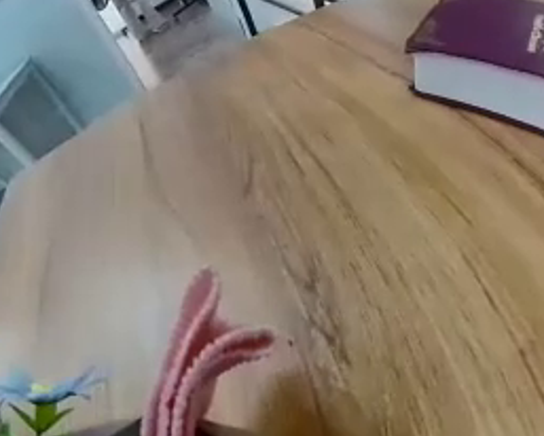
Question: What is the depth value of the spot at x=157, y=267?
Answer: 23.0 centimeters

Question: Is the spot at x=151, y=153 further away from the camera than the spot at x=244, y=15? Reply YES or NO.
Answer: NO

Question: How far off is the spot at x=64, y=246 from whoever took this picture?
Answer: 27.6 centimeters

